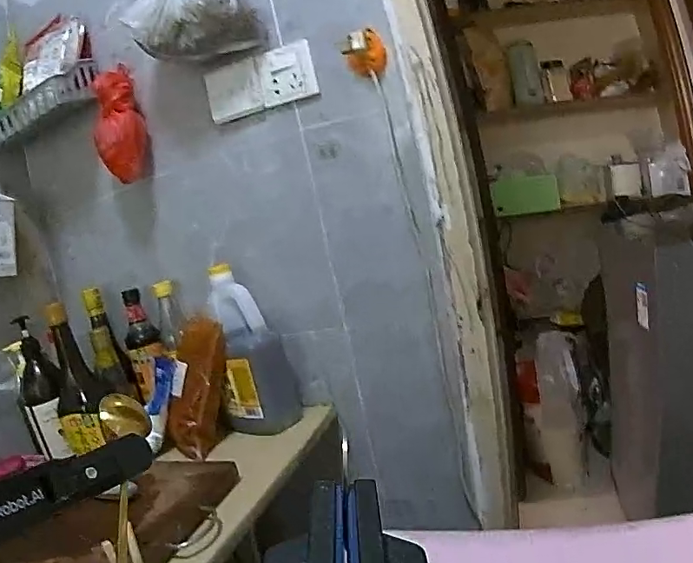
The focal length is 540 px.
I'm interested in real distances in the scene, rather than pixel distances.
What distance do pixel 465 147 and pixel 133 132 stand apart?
49.9cm

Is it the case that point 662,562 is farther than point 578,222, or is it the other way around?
point 578,222

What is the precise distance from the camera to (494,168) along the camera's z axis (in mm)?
1920

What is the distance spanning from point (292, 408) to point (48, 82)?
652mm

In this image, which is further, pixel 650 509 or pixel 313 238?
pixel 650 509

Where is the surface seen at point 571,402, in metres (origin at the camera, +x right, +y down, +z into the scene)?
(0.720, 0.366, 1.560)

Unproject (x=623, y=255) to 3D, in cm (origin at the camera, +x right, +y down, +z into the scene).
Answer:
(65.8, -7.9, 115.3)

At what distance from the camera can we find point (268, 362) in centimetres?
74.6

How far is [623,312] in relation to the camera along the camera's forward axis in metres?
1.217

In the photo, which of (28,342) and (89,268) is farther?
(89,268)

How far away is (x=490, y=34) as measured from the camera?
183.0 cm

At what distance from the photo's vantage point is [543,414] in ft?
5.136

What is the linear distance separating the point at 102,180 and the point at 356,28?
0.502m

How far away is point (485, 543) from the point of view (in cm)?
40.8

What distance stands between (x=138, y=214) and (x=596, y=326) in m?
1.392

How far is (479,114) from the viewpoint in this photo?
1.862 metres

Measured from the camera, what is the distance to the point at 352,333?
0.783 m

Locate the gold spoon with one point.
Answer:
(123,419)
